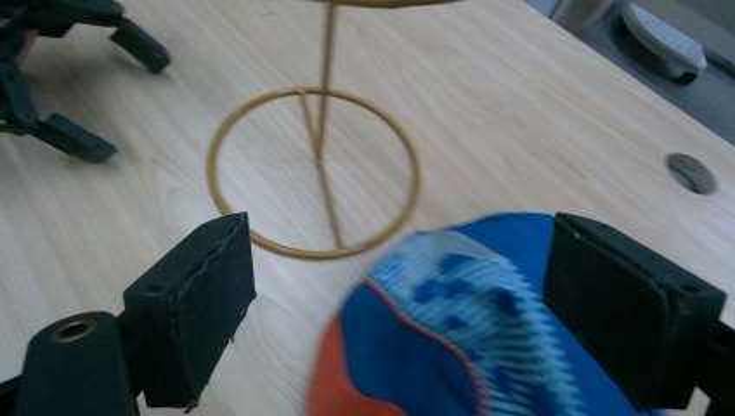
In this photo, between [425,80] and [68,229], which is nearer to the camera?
[68,229]

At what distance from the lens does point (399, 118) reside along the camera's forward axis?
327 millimetres

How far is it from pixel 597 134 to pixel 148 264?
15.48 inches

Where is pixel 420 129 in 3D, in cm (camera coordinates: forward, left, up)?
(32.5, -4.6, 6.8)

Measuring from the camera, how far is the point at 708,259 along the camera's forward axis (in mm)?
304

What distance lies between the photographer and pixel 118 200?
24.4 centimetres

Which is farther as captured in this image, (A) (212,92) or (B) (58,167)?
(A) (212,92)

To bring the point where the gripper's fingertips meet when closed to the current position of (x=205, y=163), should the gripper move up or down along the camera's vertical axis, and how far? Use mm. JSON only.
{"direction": "up", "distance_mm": 38}

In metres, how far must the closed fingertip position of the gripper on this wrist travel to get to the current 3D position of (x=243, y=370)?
0.146

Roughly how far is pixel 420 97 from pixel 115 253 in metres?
0.267

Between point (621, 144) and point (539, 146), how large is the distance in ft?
0.302

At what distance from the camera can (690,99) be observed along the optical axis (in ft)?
4.919

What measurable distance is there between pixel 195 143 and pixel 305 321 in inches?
6.17

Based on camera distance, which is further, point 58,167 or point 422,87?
point 422,87

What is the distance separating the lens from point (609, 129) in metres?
0.369

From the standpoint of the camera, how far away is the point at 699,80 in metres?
1.585

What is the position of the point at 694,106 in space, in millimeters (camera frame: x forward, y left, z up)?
(1480, -1295, 400)

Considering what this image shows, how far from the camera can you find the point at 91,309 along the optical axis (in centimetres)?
20.8

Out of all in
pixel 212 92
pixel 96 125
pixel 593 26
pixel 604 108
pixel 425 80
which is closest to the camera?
pixel 96 125

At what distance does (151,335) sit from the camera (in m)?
0.061

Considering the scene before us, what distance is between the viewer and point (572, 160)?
33.7 centimetres

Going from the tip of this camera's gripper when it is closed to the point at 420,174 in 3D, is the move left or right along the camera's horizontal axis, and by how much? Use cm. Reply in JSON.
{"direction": "right", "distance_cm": 3.3}

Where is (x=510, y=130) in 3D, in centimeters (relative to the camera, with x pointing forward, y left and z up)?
(34.3, -13.1, 7.0)

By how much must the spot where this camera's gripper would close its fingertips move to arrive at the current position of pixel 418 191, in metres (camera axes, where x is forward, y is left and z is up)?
(0.175, -0.031, 0.019)

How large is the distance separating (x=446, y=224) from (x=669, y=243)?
19.2cm

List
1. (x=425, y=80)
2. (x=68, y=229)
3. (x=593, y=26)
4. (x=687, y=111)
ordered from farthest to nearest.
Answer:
(x=593, y=26)
(x=687, y=111)
(x=425, y=80)
(x=68, y=229)

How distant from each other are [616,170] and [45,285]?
0.434 metres
